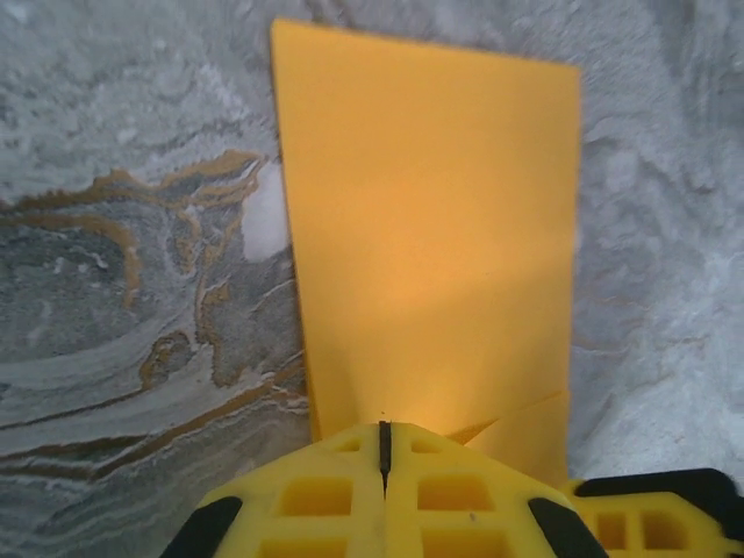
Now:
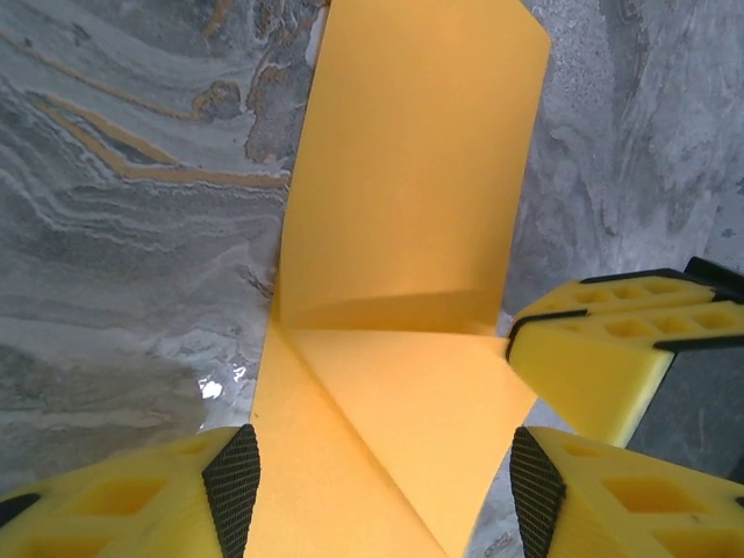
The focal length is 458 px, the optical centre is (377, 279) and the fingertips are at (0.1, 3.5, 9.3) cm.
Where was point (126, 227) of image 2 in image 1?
[118, 518]
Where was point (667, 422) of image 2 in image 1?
out of view
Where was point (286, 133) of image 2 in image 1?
[253, 340]
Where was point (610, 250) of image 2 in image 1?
[712, 208]
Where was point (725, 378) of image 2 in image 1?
out of view
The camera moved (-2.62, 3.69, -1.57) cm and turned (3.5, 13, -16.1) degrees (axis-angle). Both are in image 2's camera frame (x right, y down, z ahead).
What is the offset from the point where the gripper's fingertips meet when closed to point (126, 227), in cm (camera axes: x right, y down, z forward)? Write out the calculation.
Same point in image 1: (118, 518)
Lens distortion: small
Corrected for the turn = (118, 518) rotated by (-3.5, -13, 16.1) degrees = (-135, 489)
Shift in y = 489 - 227 = 262 px
Pixels from centre = 489 - 279 = 210 px
Depth = (focal length * move down - pixels from centre * move ahead) / shift = (458 * 3.69 - 210 * (-1.57)) / 262 = (1690.02 - (-329.7)) / 262 = 2019.72 / 262 = 7.7 cm
Right of the camera = (x - centre x) * depth / focal length = (126 - 377) * 7.7 / 458 = -4.2 cm
Down from the camera = (y - centre y) * depth / focal length = (227 - 279) * 7.7 / 458 = -0.9 cm
Offset = (right, down, depth) - fingertips = (-4.2, -0.9, 7.7) - (0.1, 3.5, 9.3) = (-4.3, -4.4, -1.6) cm
Between the fingers? no
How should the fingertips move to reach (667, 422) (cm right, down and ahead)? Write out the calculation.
Same point in image 1: out of view, so can't triangulate
Depth by eye: about 11.7 cm
Right of the camera = (x - centre x) * depth / focal length = (667 - 377) * 11.7 / 458 = 7.4 cm
Down from the camera = (y - centre y) * depth / focal length = (422 - 279) * 11.7 / 458 = 3.7 cm
Offset = (right, down, depth) - fingertips = (7.4, 3.7, 11.7) - (0.1, 3.5, 9.3) = (7.3, 0.2, 2.4) cm
Between the fingers? no
